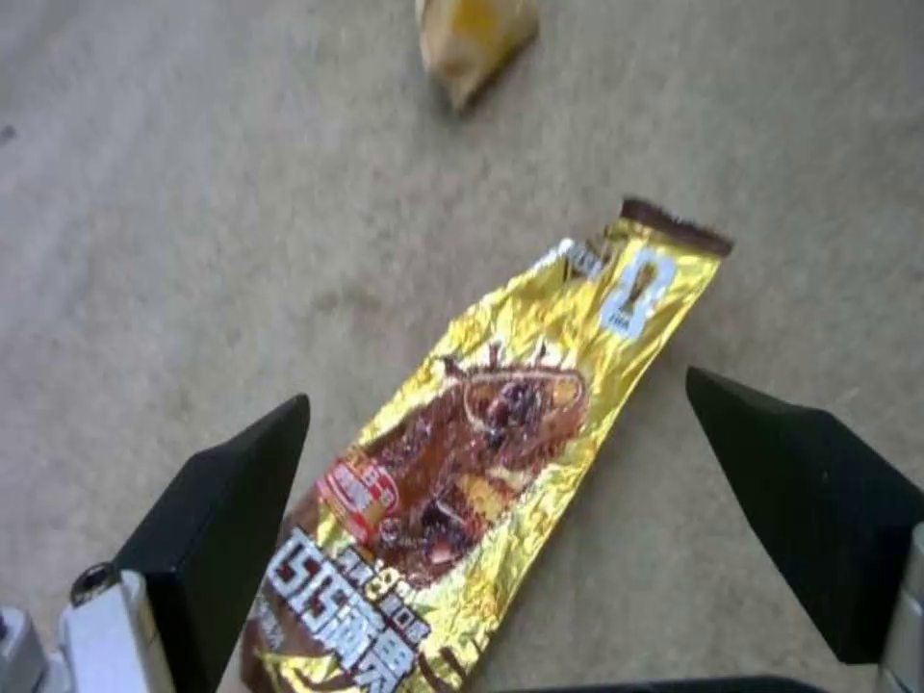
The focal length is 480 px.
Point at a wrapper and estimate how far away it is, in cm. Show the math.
Position in the image: (405, 554)
Endpoints: (388, 403), (563, 511)
Apparent size = √((563 − 388)² + (511 − 403)²) = 206 px
Actual size ≈ 7.3 cm
Depth = focal length × actual size / apparent size = 480 × 7.3 / 206 = 17.0 cm
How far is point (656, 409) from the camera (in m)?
0.181
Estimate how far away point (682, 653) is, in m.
0.147
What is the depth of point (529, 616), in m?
0.158
